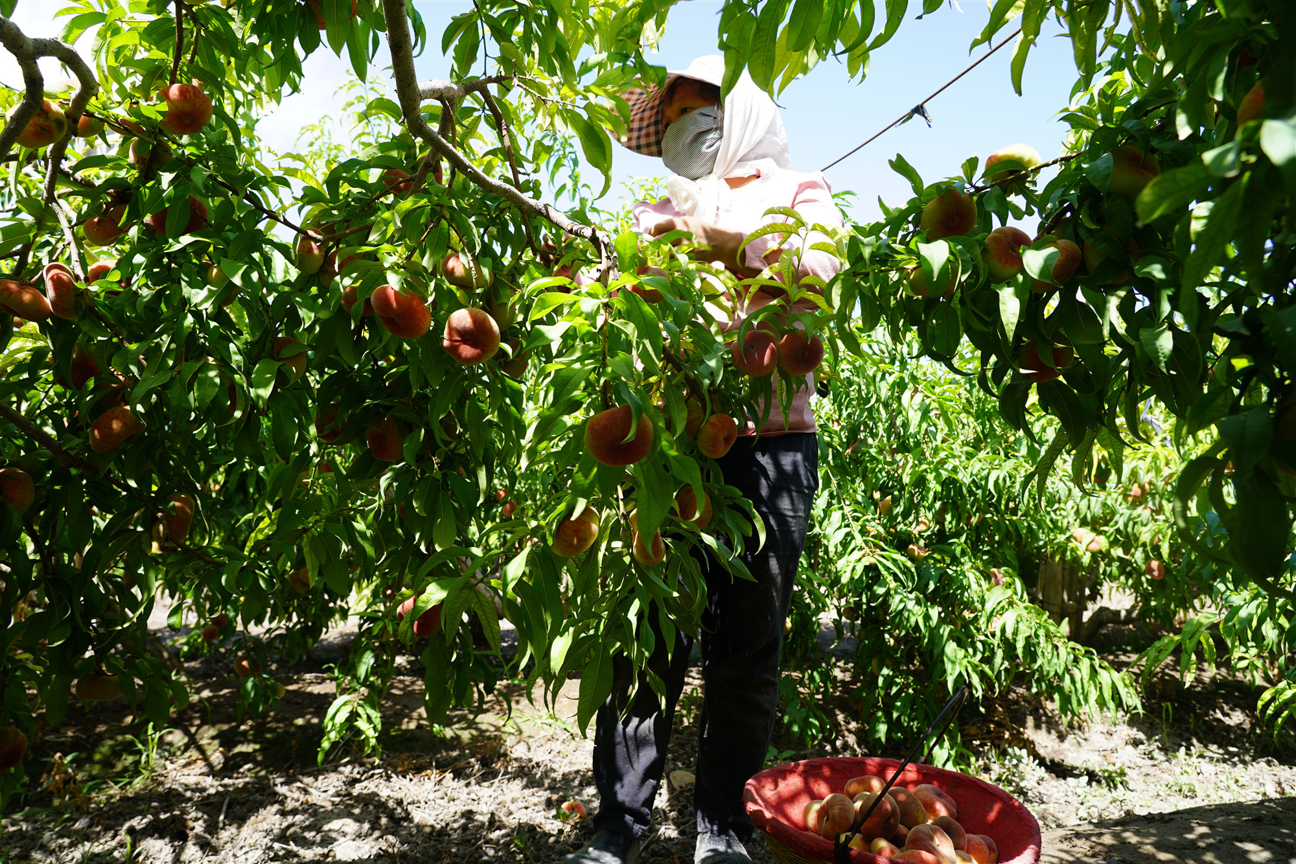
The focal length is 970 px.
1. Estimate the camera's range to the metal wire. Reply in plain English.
The z-distance from the camera to the metal wire is 2.98 m.
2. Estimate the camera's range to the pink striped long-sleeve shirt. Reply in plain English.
The z-distance from the camera to the pink striped long-sleeve shirt is 1.88 m.
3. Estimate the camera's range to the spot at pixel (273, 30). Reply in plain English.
The z-distance from the camera to the spot at pixel (273, 30) is 1.57 m.
